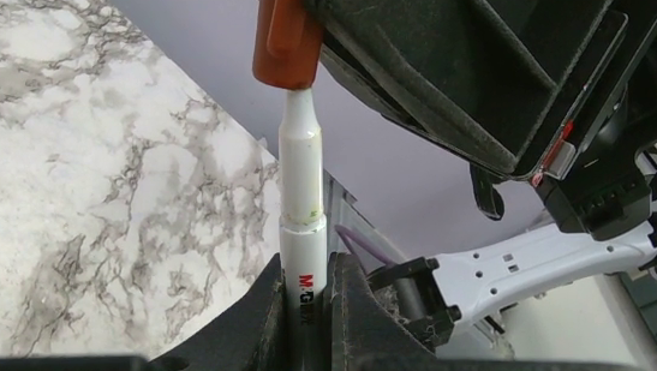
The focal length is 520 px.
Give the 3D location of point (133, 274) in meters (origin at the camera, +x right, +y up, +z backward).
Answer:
(-0.149, -0.068, -0.398)

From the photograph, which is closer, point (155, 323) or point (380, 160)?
point (155, 323)

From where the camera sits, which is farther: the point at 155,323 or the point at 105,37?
the point at 105,37

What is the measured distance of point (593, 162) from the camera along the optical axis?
252 millimetres

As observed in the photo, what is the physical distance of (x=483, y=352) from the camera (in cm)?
88.7

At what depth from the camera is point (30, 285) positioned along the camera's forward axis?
0.330 m

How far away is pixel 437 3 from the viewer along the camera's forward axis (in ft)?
0.327

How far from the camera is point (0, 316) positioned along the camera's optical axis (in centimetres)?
30.5

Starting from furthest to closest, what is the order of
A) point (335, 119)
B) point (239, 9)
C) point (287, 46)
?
point (335, 119), point (239, 9), point (287, 46)

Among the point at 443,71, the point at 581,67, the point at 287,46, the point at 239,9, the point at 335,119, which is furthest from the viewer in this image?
the point at 335,119

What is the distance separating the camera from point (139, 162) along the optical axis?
475 millimetres

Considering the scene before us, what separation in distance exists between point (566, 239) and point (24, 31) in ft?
1.642

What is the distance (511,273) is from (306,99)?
39.3 cm

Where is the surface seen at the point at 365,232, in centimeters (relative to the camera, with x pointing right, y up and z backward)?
(5.6, -7.0, -77.3)

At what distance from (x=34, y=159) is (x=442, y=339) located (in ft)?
1.159

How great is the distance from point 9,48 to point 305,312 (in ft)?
1.429

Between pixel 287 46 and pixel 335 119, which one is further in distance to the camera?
pixel 335 119

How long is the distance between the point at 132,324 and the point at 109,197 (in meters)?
0.109

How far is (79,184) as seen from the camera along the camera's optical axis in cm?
40.6

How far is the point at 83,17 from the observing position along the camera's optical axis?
1.733 ft

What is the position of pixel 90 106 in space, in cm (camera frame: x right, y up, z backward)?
(-21.0, 7.0, -46.4)

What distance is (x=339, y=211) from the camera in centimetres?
73.2

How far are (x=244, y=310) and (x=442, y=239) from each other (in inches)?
29.72
